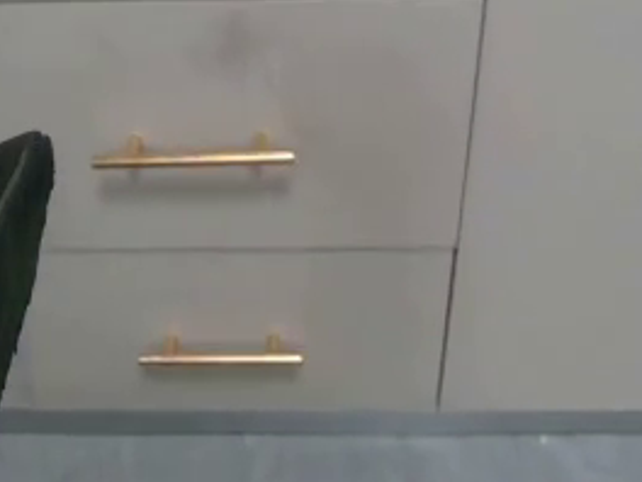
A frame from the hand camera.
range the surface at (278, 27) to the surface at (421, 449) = 52 cm
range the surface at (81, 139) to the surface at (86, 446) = 42 cm
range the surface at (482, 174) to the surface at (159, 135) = 25 cm
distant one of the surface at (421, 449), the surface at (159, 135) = the surface at (421, 449)
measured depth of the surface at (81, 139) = 59 cm
